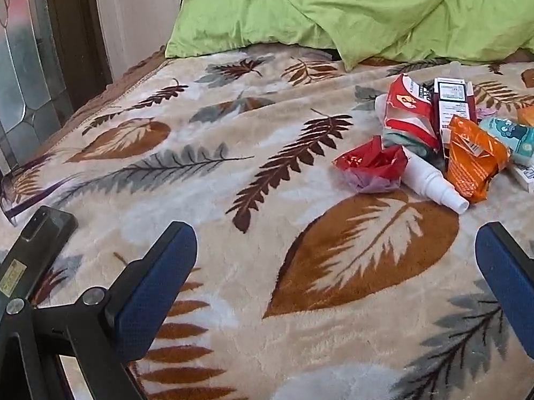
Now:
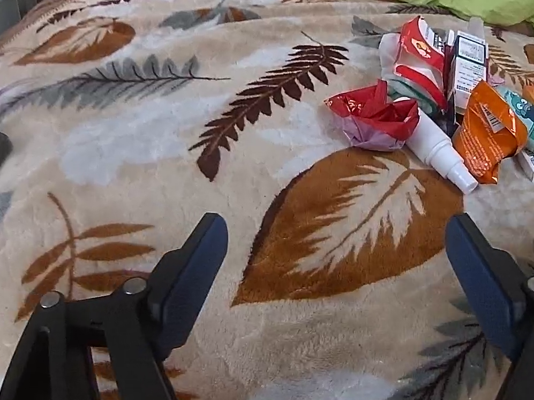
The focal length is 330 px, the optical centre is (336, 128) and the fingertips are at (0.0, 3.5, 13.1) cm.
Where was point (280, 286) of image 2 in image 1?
[301, 301]
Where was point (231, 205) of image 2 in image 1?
[261, 248]
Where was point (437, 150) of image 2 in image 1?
[428, 182]
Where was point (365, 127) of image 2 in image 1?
[363, 174]
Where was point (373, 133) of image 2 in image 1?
[371, 179]
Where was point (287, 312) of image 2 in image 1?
[307, 319]
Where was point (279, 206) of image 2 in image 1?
[299, 244]
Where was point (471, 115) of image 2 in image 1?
[454, 147]
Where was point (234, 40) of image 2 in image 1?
[254, 125]
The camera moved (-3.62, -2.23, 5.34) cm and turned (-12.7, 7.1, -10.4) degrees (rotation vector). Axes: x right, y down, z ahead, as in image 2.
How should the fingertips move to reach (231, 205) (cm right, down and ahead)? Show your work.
Match in image 1: (261, 248)
Lens distortion: too large to triangulate
Depth by eye ≈ 19.3 cm
Right of the camera ≈ -6.5 cm
Down from the camera ≈ 4.7 cm
Offset = (right, down, depth) − fingertips = (-6.5, 4.7, 19.3) − (0.0, 3.5, 13.1) = (-6.5, 1.2, 6.2) cm
Between the fingers? no
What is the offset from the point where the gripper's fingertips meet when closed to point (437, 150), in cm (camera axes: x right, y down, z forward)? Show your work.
Match in image 1: (428, 182)
Lens distortion: small
With the camera's turn undone = (428, 182) rotated by (12.7, -7.1, 10.4) degrees = (380, 120)
Parallax in x = 380 − 437 = -57 px
Pixels from centre = 380 − 336 = 44 px
Depth = (focal length × move right − pixels from centre × move ahead) ÷ parallax = (330 × (-3.62) − 44 × 5.34) ÷ (-57) = (-1194.6 − 234.96) ÷ (-57) = -1429.56 ÷ (-57) = 25.1 cm
Right of the camera ≈ 7.9 cm
Down from the camera ≈ 1.6 cm
Offset = (right, down, depth) − fingertips = (7.9, 1.6, 25.1) − (0.0, 3.5, 13.1) = (7.9, -1.9, 12.0) cm
Between the fingers? no
